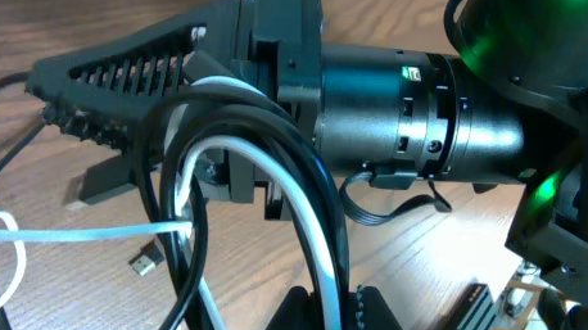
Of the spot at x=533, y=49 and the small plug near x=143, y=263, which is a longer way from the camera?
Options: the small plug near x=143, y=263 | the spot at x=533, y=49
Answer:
the small plug near x=143, y=263
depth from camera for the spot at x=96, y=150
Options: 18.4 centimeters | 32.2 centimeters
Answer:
32.2 centimeters
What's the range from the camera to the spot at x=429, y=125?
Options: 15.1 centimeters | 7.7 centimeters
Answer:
15.1 centimeters
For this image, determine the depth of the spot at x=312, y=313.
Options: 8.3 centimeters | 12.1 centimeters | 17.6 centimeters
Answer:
8.3 centimeters
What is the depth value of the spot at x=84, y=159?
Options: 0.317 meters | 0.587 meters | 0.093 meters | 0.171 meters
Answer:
0.317 meters
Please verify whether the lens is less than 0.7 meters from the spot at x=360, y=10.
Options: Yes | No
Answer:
Yes
